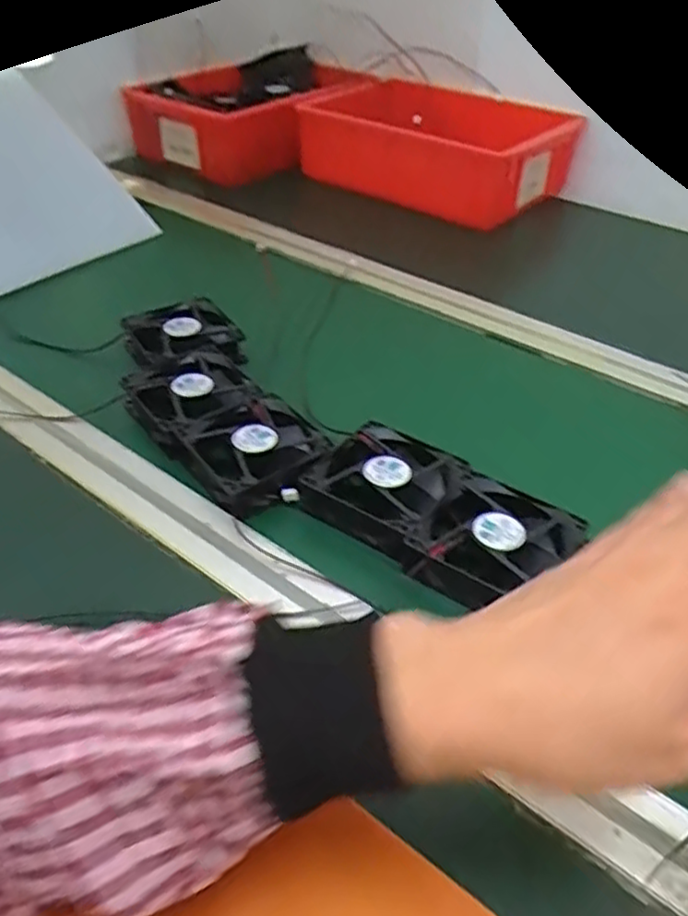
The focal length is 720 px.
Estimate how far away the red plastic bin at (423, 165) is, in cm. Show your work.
Endpoints: (297, 122), (567, 178)
True size ≈ 33.1 cm
Size in pixels = √((567 - 297)² + (178 - 122)²) = 276 px
Distance from the camera = focal length × true size / size in pixels = 720 × 33.1 / 276 = 86.3 cm
